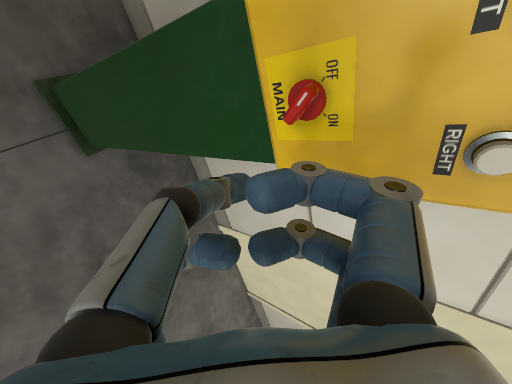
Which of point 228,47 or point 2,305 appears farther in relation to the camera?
point 2,305

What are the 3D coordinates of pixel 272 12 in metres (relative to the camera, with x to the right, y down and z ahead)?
(0.014, -0.156, 0.181)

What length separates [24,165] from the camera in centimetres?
77.1

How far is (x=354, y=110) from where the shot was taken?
0.617 feet

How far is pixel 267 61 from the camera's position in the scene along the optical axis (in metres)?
0.206

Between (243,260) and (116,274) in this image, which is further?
(243,260)

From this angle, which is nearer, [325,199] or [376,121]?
[325,199]

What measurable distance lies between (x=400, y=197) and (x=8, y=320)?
4.396 feet

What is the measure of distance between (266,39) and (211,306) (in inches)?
76.69

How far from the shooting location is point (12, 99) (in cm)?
72.4

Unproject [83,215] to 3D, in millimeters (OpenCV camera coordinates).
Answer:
(-782, 107, 940)

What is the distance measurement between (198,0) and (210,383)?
1.015 meters

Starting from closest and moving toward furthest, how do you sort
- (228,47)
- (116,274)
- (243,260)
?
(116,274) < (228,47) < (243,260)

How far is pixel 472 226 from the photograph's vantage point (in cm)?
65.1

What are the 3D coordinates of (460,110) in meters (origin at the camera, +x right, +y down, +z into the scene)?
(0.148, -0.059, 0.150)

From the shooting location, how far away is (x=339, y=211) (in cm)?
8.6

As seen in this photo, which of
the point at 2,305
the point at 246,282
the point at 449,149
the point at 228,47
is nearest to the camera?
the point at 449,149

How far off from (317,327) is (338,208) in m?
2.030

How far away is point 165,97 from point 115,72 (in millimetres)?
171

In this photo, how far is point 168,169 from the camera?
48.71 inches

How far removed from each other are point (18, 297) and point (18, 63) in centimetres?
87.4

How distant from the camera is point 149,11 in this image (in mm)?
875

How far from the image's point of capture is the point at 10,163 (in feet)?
2.439
